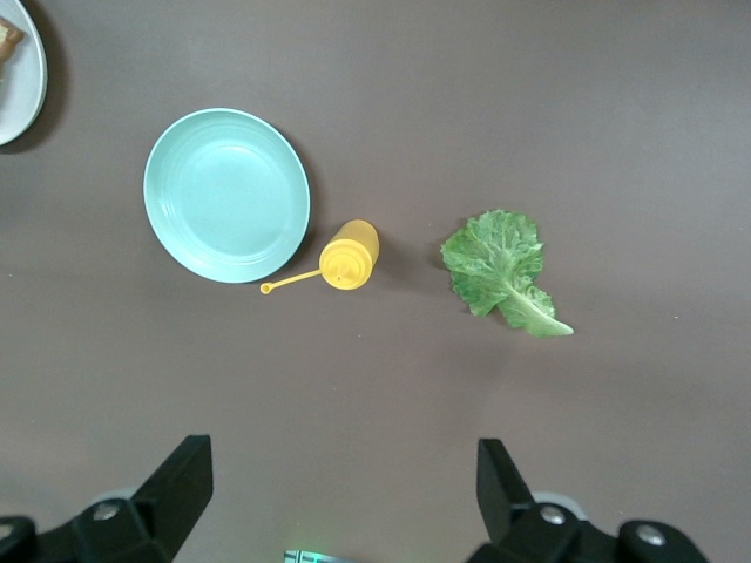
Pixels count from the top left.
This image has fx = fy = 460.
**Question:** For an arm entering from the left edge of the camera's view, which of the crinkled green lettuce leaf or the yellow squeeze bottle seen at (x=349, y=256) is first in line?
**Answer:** the yellow squeeze bottle

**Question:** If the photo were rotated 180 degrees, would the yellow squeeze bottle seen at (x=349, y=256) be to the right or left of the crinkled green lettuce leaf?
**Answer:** right

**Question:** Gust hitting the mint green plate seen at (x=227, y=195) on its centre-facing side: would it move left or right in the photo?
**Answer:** left

